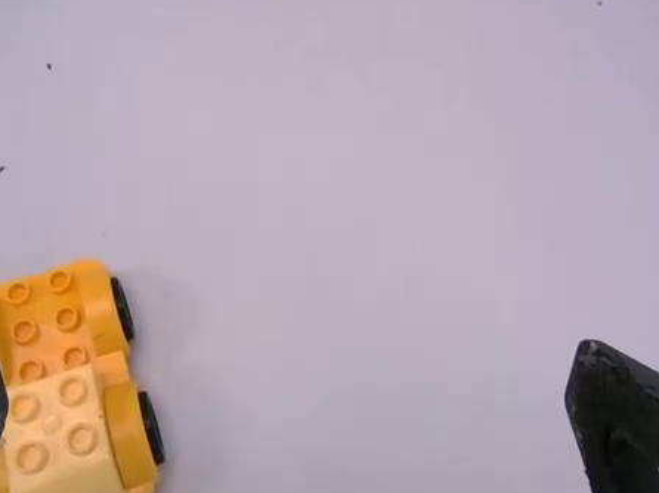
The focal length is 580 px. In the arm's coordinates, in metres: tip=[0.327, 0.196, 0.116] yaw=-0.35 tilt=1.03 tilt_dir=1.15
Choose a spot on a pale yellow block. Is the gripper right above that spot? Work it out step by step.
Pale yellow block: at (56, 446)
Spot straight below the gripper: (246, 470)
Offset right in the picture ≈ -0.064 m
Offset up in the picture ≈ 0.002 m
Picture right, in the arm's axes = (cos(yaw), sin(yaw)) = (cos(-0.35), sin(-0.35)) = (0.939, -0.343)
Picture up, in the arm's axes = (-sin(yaw), cos(yaw)) = (0.343, 0.939)
Move = offset right × picture right + offset up × picture up = -0.064 × (0.939, -0.343) + 0.002 × (0.343, 0.939) = (-0.059, 0.024) m
Target = tip + move = (0.327, 0.196) + (-0.059, 0.024) = (0.268, 0.220) m
Distance to move = √((-0.059)² + 0.024²) = 0.064 m
Lined up (within 0.02 m)? 0.064 ≥ 0.02, so no
